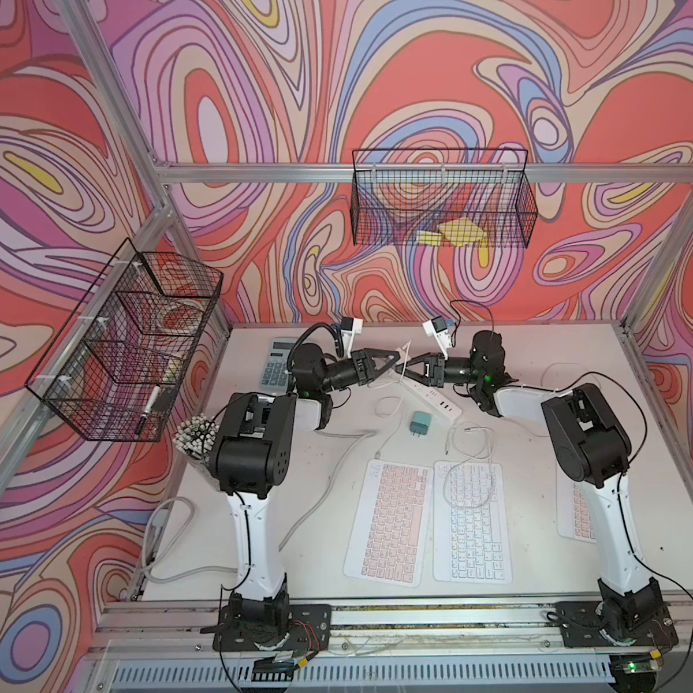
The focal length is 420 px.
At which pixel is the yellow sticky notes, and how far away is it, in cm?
(459, 231), 93.3 cm
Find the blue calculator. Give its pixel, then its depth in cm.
(279, 350), 114.4 cm
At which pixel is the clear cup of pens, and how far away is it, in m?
(195, 437), 0.786 m
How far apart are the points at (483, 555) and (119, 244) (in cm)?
90.3
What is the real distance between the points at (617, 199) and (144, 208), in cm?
105.6
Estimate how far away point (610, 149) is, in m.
0.905
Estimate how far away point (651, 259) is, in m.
1.108
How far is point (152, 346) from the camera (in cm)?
93.6
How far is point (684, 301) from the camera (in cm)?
103.8
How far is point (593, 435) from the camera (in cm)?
62.9
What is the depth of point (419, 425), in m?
0.997
